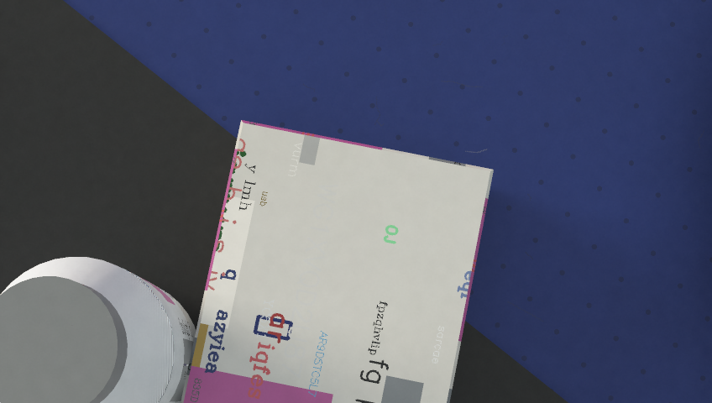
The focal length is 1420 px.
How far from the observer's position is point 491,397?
1.294ft

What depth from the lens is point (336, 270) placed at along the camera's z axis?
0.371 m

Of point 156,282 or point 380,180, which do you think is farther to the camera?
point 156,282

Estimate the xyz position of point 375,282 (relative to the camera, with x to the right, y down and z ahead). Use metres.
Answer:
(0.005, 0.021, 0.370)

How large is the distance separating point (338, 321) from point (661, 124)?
4.40 inches

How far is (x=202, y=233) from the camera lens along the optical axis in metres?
0.401

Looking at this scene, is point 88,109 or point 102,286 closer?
point 102,286

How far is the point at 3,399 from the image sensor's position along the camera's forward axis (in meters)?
0.299

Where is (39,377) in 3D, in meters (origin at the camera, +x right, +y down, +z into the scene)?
(-0.067, 0.037, 0.300)

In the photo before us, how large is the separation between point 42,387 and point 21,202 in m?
0.113

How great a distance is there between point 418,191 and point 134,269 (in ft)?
0.281

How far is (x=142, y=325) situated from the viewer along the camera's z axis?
32.2cm

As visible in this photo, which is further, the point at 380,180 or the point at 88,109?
the point at 88,109

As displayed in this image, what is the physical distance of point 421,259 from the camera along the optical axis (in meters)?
0.371

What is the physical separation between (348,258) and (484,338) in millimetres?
51

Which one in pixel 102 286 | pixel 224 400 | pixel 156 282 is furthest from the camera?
pixel 156 282

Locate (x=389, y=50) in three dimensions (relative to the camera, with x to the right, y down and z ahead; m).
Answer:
(0.010, -0.043, 0.408)

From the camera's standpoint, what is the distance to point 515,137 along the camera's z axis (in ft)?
1.328

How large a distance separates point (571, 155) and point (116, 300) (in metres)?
0.148

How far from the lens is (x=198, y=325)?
369 mm

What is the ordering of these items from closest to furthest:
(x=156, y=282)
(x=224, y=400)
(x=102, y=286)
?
(x=102, y=286) < (x=224, y=400) < (x=156, y=282)

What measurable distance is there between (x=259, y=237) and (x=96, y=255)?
55mm

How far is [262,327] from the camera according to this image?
369mm
